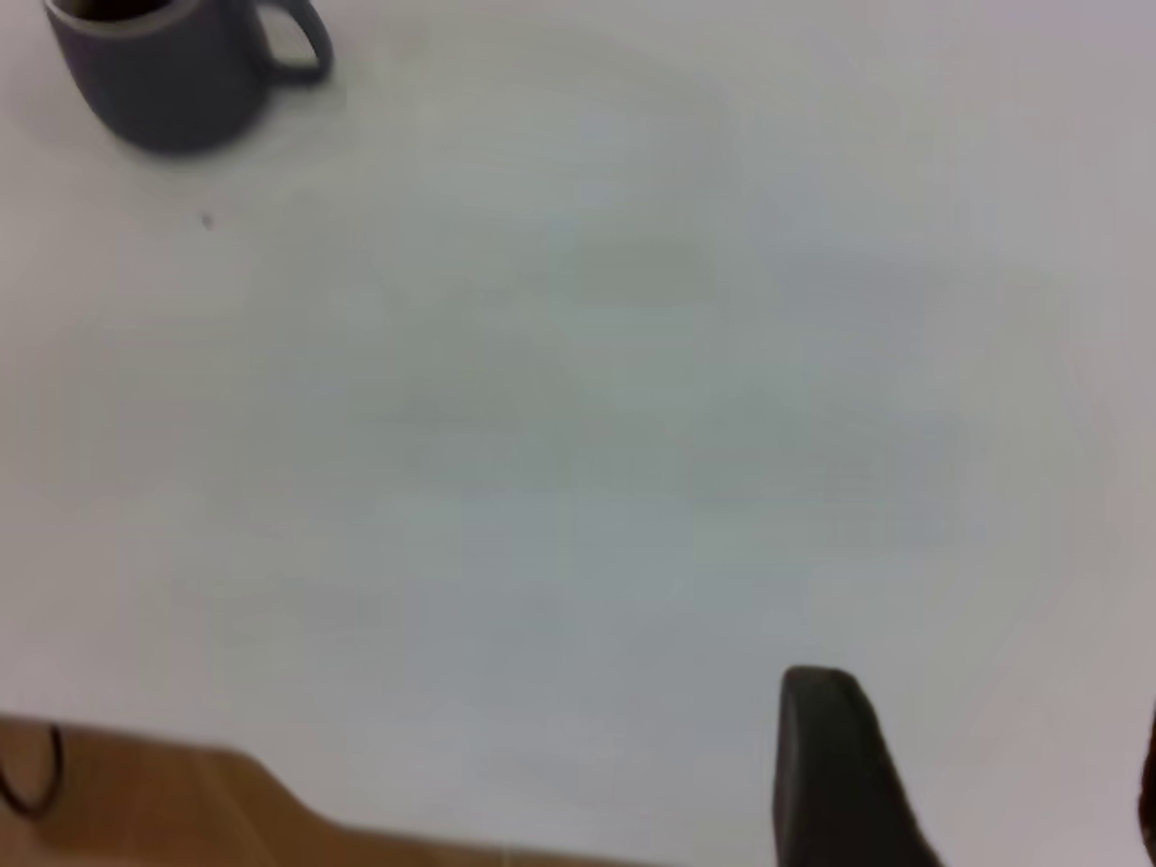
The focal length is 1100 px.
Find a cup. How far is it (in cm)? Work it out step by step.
Pixel: (172, 82)
Edge pixels: (73, 77), (329, 77)
Size in the image = 329 - 73 = 256 px
Physical size ≈ 12.6 cm
Distance = focal length × physical size / size in the image = 1100 × 12.6 / 256 = 54.1 cm
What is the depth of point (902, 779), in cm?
45.1
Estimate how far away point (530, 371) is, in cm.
52.5
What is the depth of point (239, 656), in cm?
47.4
